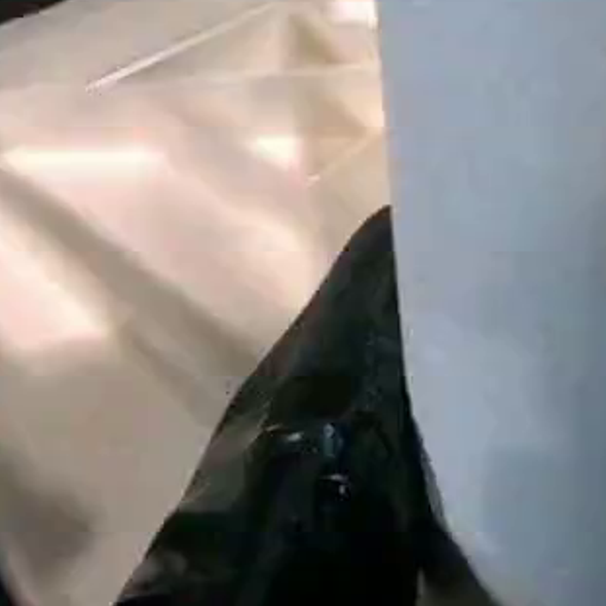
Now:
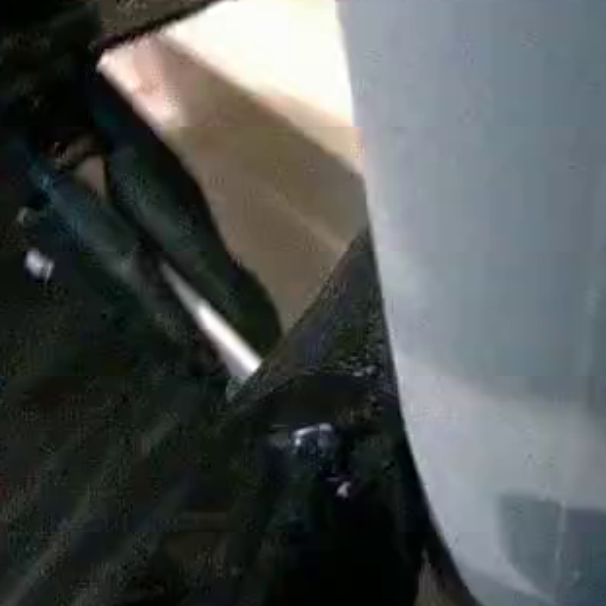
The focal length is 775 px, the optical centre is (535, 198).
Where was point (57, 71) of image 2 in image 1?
out of view
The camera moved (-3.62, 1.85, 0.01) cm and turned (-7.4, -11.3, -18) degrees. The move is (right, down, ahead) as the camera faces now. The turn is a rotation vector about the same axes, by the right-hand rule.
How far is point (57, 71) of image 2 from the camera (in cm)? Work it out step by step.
Same point in image 1: out of view, so can't triangulate
Depth by eye ≈ 18.7 cm
